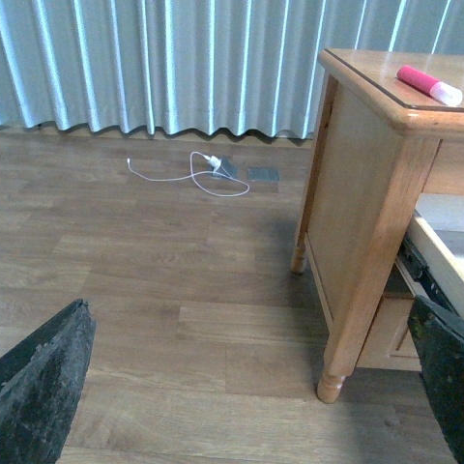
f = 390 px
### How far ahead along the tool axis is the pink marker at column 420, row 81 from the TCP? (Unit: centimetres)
36.9 cm

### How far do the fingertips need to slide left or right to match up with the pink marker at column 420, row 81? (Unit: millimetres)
Right 222 mm

